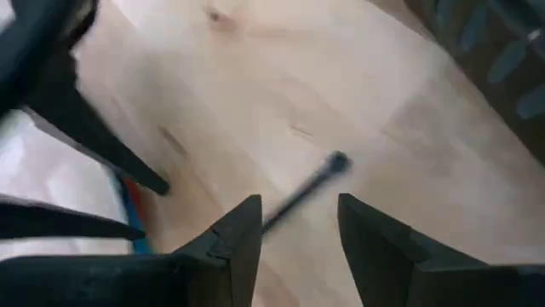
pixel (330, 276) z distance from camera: 11.7cm.
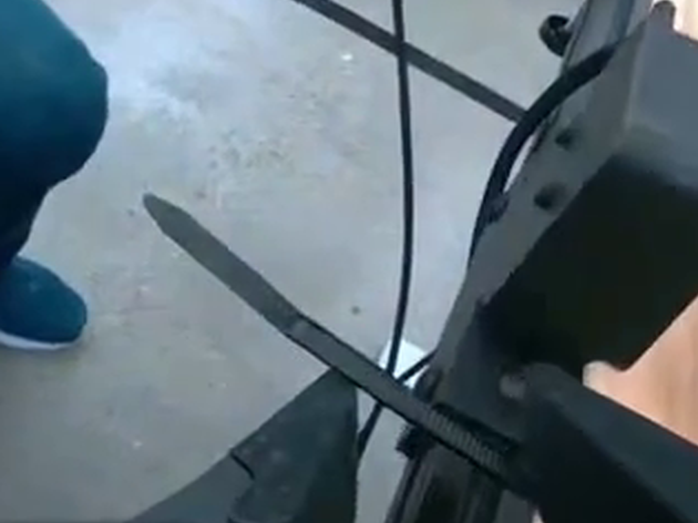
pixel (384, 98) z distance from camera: 121.6cm.
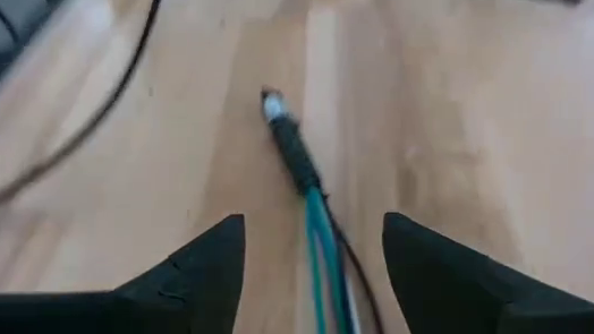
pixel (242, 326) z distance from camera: 12.9cm.
